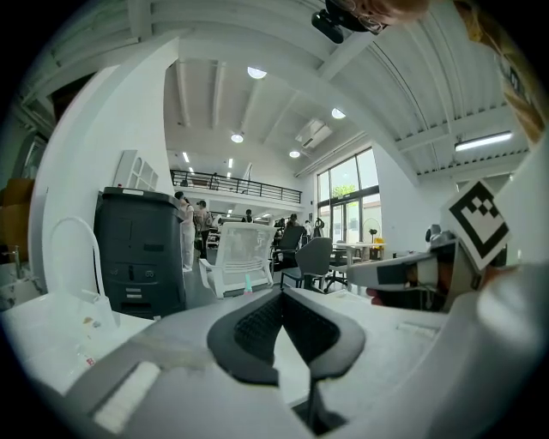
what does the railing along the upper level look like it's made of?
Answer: dark metal
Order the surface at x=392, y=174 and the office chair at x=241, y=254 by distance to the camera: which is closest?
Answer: the office chair at x=241, y=254
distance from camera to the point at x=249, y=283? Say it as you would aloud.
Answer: forty-three centimetres
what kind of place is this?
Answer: a big indoor workspace with a high ceiling
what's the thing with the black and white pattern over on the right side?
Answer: it's a square marker tag with a blocky black and white pattern.
